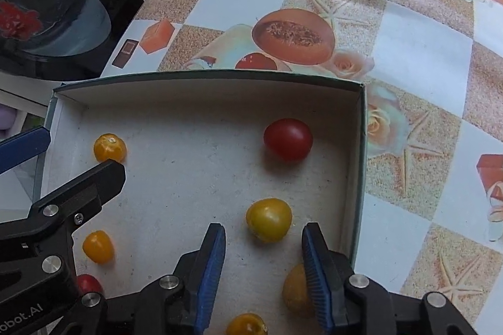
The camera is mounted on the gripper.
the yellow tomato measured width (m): 0.022
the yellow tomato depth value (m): 0.122
